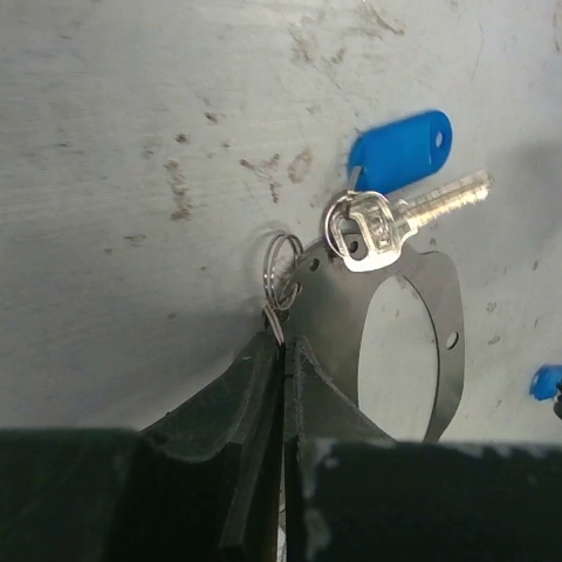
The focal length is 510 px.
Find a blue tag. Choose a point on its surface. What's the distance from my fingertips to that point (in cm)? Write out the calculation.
Where the fingertips would meet: at (283, 344), depth ~ 14.9 cm
Blue tag: at (401, 151), depth ~ 16.7 cm
Forward = object depth - fingertip depth = 16.7 - 14.9 = 1.8 cm
Right of the fingertips ~ 3.8 cm
Down from the fingertips ~ -6.2 cm
Total distance = sqrt(forward**2 + right**2 + down**2) = sqrt(1.8**2 + 3.8**2 + (-6.2)**2) = 7.5 cm
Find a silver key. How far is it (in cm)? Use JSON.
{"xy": [388, 221], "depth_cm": 17.0}
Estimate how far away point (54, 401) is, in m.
0.13
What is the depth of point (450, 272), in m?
0.21
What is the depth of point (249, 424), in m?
0.08
